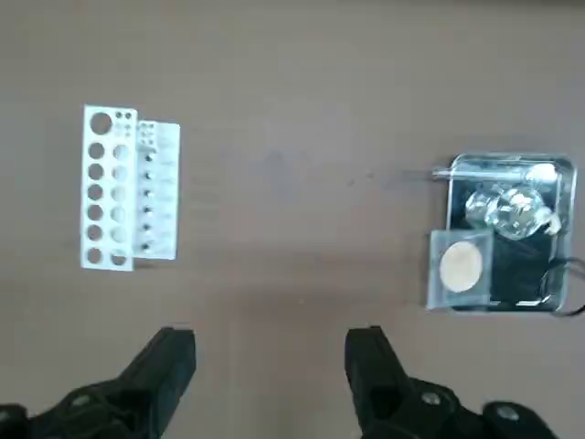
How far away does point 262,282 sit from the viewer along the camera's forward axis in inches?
23.33

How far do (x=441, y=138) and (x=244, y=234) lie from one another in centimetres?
35.8

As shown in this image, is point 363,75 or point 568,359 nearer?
point 363,75

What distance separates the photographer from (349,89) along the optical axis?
1.859 ft

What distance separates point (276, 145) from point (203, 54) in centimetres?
18.5

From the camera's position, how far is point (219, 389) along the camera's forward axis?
0.61 metres

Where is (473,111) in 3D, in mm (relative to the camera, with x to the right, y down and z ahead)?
(291, -183, 573)

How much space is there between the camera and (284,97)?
56.7 cm

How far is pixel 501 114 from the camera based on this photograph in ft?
1.88

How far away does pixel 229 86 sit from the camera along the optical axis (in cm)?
56.4

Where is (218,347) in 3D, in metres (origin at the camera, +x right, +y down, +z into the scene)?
(-0.132, 0.211, 0.602)

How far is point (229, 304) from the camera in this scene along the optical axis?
1.953 ft

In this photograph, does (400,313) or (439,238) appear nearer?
(439,238)

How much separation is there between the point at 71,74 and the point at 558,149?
2.632ft

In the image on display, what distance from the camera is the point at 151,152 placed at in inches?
22.10

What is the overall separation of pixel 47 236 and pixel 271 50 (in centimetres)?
47.5

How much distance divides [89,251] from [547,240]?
2.367ft

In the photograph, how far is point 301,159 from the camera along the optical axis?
57.5cm

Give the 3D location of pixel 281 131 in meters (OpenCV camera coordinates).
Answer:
(-0.022, -0.149, 0.571)

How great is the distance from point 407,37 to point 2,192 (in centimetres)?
70.3

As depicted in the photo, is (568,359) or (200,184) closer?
(200,184)
